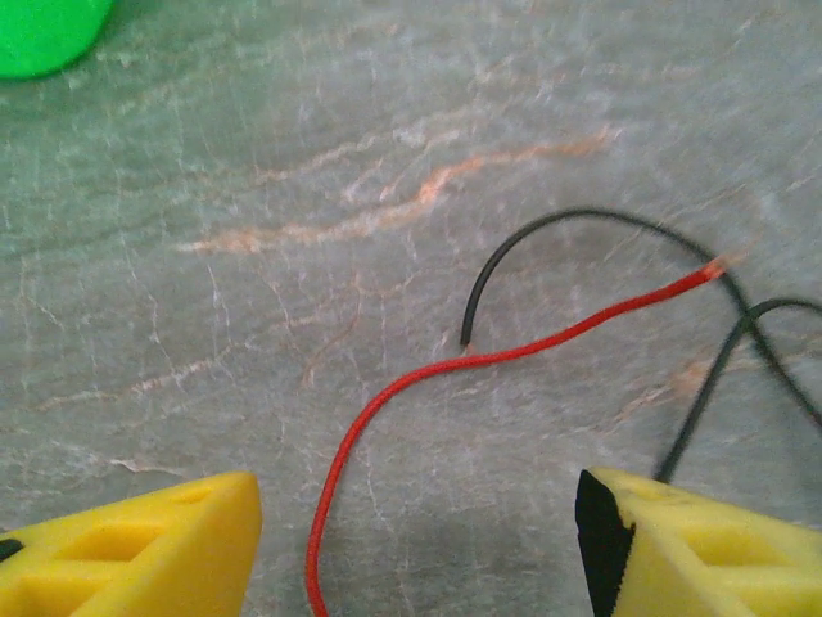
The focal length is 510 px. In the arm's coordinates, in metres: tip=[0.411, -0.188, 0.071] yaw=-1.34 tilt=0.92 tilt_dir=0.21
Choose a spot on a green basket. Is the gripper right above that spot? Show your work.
Green basket: at (44, 32)
Spot straight below the gripper: (409, 520)
Gap right in the picture ≈ -0.153 m
Gap up in the picture ≈ 0.189 m
Picture right, in the arm's axes = (cos(yaw), sin(yaw)) = (cos(-1.34), sin(-1.34)) = (0.229, -0.973)
Picture up, in the arm's axes = (-sin(yaw), cos(yaw)) = (0.973, 0.229)
Move = gap right * picture right + gap up * picture up = -0.153 * (0.229, -0.973) + 0.189 * (0.973, 0.229) = (0.149, 0.192) m
Target = tip + move = (0.411, -0.188) + (0.149, 0.192) = (0.560, 0.004) m
Distance to move = sqrt(0.149^2 + 0.192^2) = 0.243 m
Lined up (within 0.02 m)? 0.243 >= 0.02, so no
